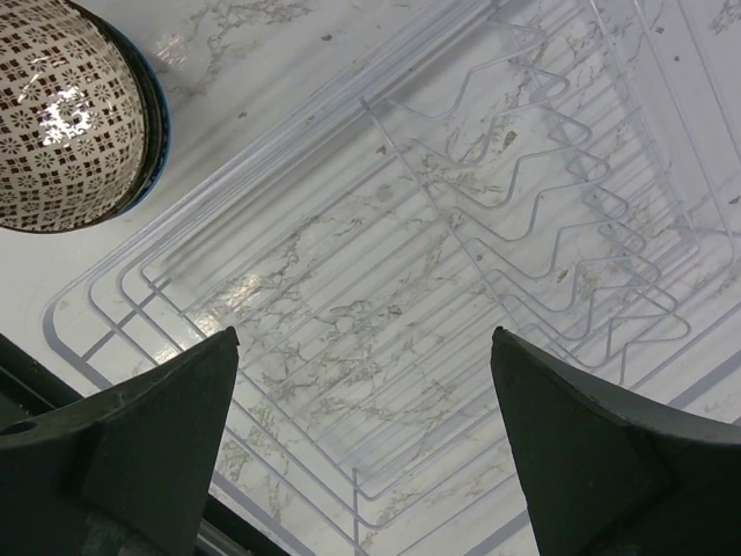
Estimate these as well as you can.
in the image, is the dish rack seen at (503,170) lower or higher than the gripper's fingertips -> higher
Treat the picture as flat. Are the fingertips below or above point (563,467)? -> above
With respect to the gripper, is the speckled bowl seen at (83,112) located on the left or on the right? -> left
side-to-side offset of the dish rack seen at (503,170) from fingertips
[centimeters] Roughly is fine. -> right by 11 centimetres
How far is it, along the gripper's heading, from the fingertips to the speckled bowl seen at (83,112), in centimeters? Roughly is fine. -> 11 centimetres
